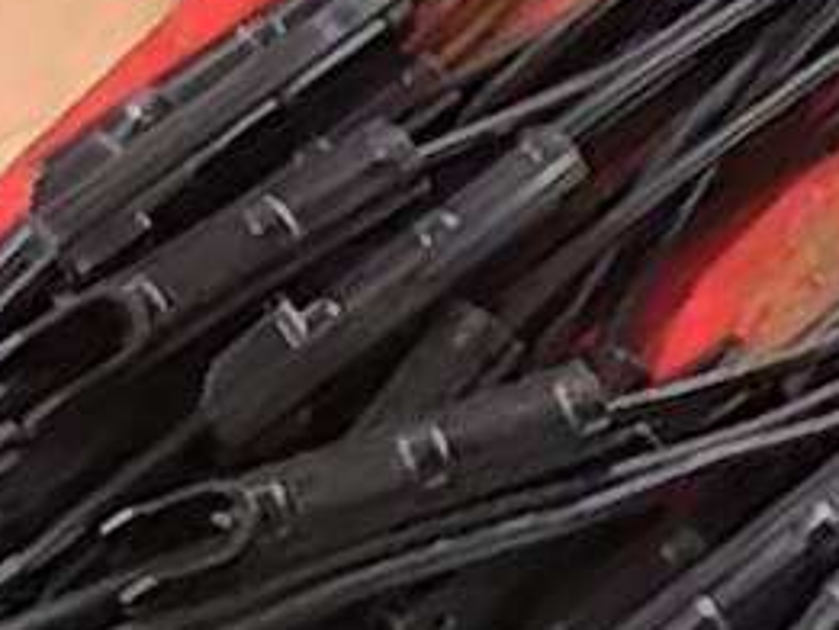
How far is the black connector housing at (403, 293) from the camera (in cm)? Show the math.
Endpoints: (206, 424), (572, 142)
Physical span ≈ 14.9 cm
Span in the image = √((572 - 206)² + (424 - 142)²) = 462 px
Focal length ≈ 1920 px
Distance from the camera = focal length × physical span / span in the image = 1920 × 14.9 / 462 = 61.9 cm
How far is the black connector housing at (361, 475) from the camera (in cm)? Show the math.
Endpoints: (115, 548), (622, 379)
Physical span ≈ 16.2 cm
Span in the image = √((622 - 115)² + (548 - 379)²) = 534 px
Distance from the camera = focal length × physical span / span in the image = 1920 × 16.2 / 534 = 58.2 cm
